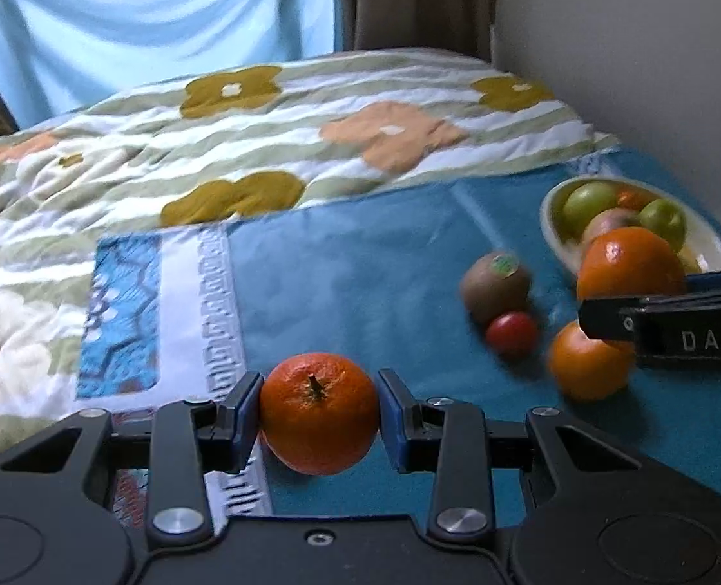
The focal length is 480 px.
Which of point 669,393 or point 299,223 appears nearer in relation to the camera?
point 669,393

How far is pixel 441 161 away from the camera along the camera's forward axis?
0.901 m

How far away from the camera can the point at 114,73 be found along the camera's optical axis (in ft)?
4.406

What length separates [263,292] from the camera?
15.18 inches

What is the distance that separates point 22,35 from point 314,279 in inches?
60.30

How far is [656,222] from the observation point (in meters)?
0.376

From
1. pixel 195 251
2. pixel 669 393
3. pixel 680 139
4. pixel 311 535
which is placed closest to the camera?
pixel 311 535

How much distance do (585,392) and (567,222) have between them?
0.187 meters

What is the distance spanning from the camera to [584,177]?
0.448 metres

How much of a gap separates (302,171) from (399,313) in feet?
1.858

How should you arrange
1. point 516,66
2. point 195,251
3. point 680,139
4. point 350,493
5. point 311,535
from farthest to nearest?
point 516,66 > point 680,139 > point 195,251 > point 350,493 > point 311,535

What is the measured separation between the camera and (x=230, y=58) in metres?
1.471

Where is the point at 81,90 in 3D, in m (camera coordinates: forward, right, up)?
(1.331, -0.942, 0.689)

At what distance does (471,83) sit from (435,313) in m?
1.014

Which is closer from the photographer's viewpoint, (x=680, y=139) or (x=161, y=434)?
(x=161, y=434)

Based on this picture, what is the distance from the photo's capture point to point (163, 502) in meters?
0.065

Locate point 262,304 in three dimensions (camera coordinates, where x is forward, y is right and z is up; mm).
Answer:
(376, -77, -10)

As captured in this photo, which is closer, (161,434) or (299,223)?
(161,434)

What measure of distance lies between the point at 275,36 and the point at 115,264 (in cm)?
138.3

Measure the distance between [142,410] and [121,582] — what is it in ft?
0.939

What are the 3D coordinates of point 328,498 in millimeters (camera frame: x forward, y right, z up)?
(264, -17, -121)

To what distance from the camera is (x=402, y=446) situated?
10.5 cm

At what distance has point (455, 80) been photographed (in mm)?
1179
